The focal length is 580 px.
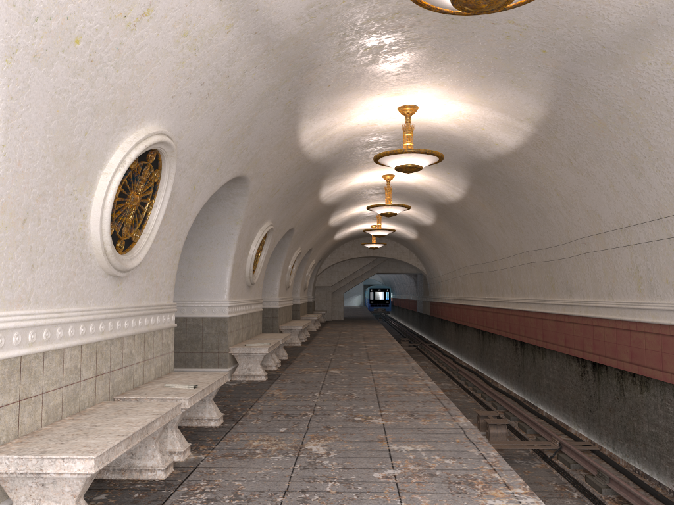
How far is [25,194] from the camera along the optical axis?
3278mm

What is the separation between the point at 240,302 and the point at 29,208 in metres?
6.58

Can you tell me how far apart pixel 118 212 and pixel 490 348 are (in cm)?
1331

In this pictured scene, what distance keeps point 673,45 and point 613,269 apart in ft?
13.0

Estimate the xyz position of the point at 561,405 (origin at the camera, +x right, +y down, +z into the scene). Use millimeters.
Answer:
(4072, 2780, 10605)

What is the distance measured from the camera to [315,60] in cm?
599

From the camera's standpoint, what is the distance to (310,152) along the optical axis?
916 cm

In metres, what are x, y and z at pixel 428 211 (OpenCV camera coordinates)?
(2.64, -1.18, 16.75)

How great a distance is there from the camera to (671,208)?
6327 mm

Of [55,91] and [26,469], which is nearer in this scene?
[26,469]

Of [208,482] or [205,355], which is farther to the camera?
[205,355]

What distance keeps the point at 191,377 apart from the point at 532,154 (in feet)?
19.1

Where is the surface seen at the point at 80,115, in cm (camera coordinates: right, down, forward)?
(-156, -83, 355)

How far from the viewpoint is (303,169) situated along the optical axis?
987 centimetres

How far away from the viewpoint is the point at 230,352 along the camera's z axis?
8973 millimetres

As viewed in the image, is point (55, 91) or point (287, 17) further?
point (287, 17)

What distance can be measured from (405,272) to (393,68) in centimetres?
2337

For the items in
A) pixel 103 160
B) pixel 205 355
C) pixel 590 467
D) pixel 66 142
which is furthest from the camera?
pixel 205 355

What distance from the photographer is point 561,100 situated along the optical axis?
6.71 metres

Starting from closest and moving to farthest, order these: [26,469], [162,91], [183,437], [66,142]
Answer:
[26,469] < [66,142] < [162,91] < [183,437]

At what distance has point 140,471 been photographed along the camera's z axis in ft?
13.7

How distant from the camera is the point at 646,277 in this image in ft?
23.7

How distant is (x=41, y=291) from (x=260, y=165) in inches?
179
